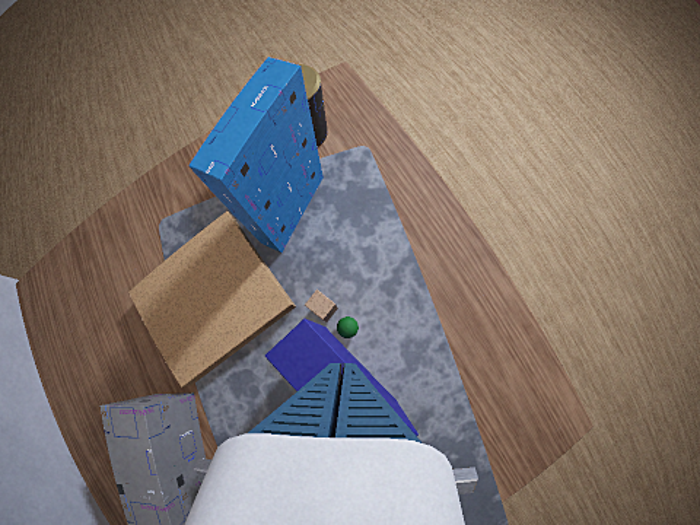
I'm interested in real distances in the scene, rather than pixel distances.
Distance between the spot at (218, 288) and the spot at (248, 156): 0.210 metres
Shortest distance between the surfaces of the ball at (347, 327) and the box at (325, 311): 0.011 metres
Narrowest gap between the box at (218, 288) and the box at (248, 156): 0.010 metres
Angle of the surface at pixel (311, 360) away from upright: 90°
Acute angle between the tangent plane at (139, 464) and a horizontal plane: 0°
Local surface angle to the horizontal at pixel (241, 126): 0°
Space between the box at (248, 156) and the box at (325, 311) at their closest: 0.077 metres
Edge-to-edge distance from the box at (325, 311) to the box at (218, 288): 0.019 metres
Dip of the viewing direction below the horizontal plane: 78°
